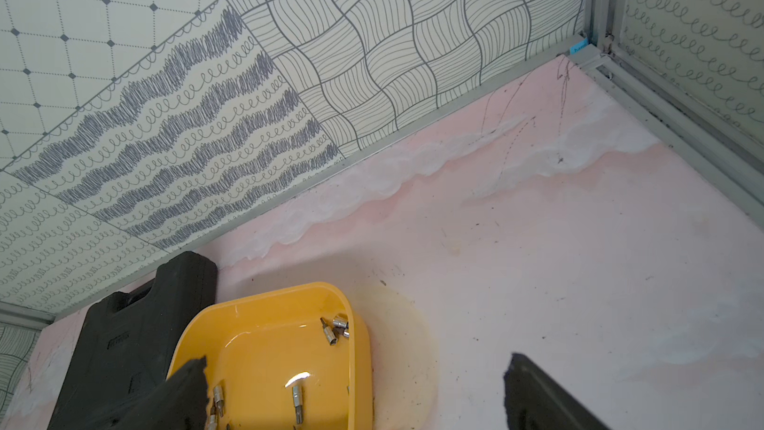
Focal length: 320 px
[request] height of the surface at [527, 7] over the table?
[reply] approximately 5.8 cm
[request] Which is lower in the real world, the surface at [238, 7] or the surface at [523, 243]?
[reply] the surface at [523, 243]
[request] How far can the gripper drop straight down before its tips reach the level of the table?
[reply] approximately 23.7 cm
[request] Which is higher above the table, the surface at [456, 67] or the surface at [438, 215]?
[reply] the surface at [456, 67]
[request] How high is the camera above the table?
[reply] approximately 33.2 cm
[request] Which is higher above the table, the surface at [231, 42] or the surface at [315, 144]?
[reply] the surface at [231, 42]
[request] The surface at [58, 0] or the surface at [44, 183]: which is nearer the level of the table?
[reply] the surface at [44, 183]
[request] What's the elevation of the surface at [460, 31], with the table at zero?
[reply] approximately 7.8 cm
